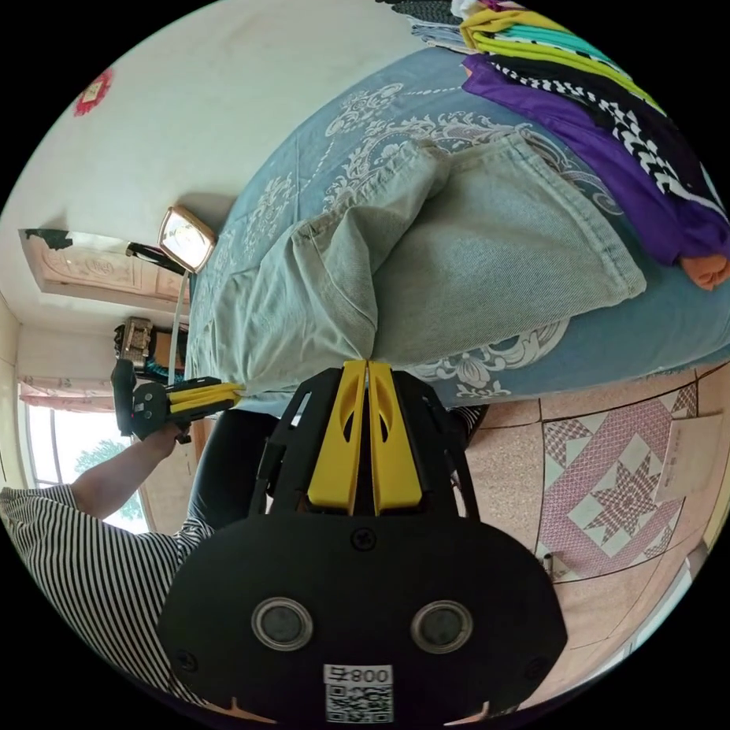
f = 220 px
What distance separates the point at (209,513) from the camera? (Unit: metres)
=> 0.382m
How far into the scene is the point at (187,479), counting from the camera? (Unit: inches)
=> 100.9in
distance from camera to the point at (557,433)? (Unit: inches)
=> 21.9in
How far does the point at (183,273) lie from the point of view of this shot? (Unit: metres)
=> 1.366m
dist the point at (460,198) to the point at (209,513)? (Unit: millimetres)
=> 739mm
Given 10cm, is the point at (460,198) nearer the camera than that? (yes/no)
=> no
